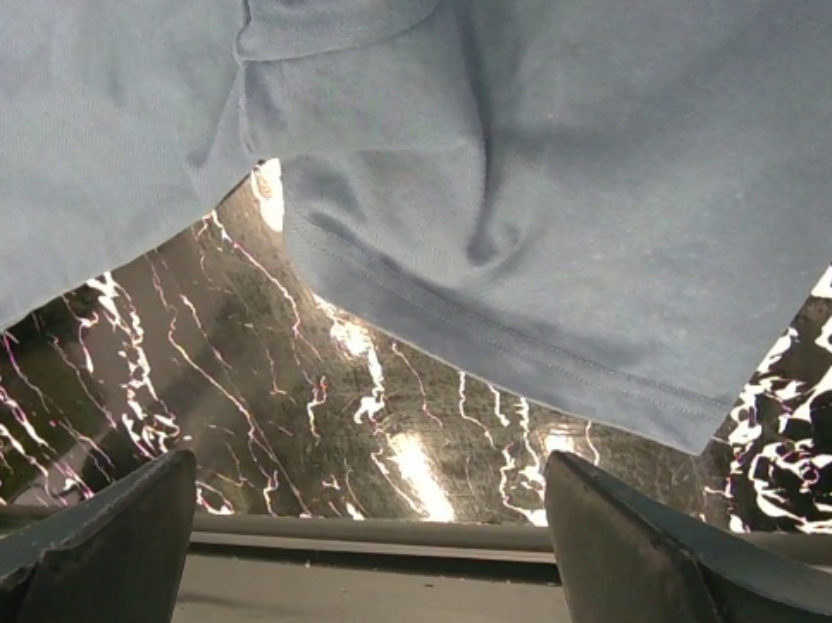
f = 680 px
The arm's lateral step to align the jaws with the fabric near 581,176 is 7 cm right.
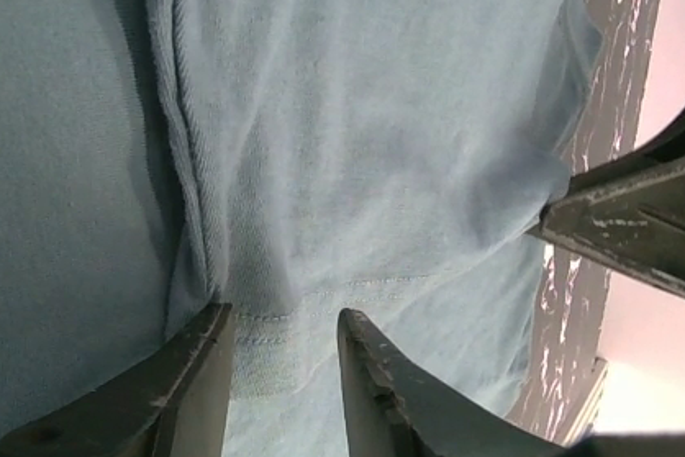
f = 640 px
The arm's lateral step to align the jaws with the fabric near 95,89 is 3 cm left.
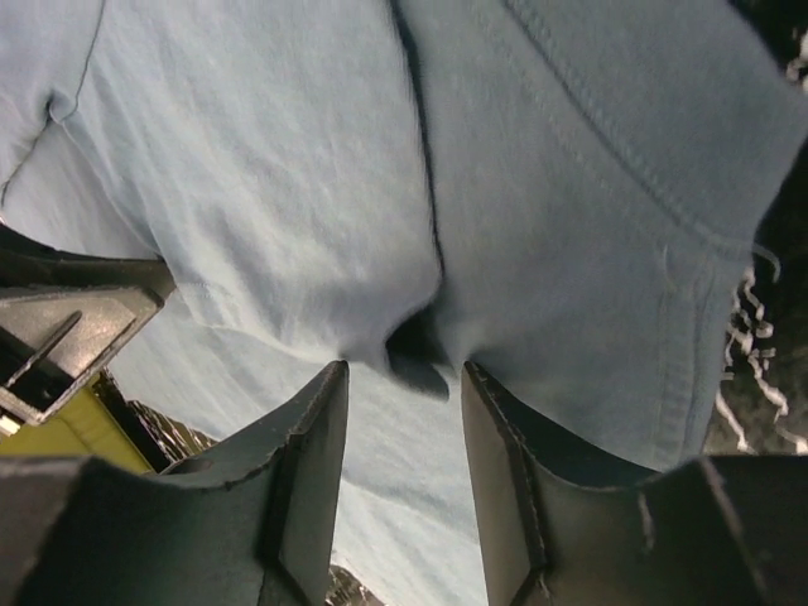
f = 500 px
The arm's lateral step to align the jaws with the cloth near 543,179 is 3 cm right.
